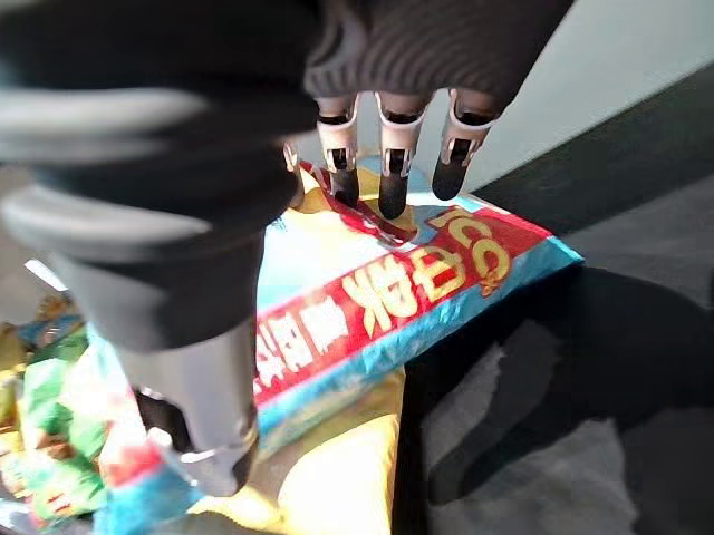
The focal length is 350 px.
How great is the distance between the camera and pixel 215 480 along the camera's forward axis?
0.09 m

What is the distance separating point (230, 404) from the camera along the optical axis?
0.08m

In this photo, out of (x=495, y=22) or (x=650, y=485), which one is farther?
(x=650, y=485)

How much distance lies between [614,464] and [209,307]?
0.14m

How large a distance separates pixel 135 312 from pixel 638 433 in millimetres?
161

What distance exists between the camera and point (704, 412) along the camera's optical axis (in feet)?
0.38

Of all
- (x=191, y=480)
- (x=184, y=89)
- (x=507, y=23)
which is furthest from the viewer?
(x=191, y=480)

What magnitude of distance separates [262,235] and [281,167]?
0.01 metres

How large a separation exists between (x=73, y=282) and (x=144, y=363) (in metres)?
0.02

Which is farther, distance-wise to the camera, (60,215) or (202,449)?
(202,449)

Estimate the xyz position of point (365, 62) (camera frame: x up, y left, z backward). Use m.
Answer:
(0.043, -0.005, -0.068)

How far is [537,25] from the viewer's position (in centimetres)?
6.6

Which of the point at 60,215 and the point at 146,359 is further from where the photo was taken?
the point at 146,359

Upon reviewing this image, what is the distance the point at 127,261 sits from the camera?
0.171 feet

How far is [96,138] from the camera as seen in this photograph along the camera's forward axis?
0.04 meters

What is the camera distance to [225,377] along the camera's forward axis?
76mm

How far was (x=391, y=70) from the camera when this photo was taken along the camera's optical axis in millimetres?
71

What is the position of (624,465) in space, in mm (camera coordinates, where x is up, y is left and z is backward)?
(-62, -97, -119)

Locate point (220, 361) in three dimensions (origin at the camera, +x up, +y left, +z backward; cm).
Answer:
(-1.6, 2.5, -7.4)

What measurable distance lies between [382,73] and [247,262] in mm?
47

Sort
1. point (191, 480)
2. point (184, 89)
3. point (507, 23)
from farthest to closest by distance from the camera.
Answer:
point (191, 480) > point (507, 23) > point (184, 89)

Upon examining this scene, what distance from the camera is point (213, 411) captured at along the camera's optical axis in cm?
8.0
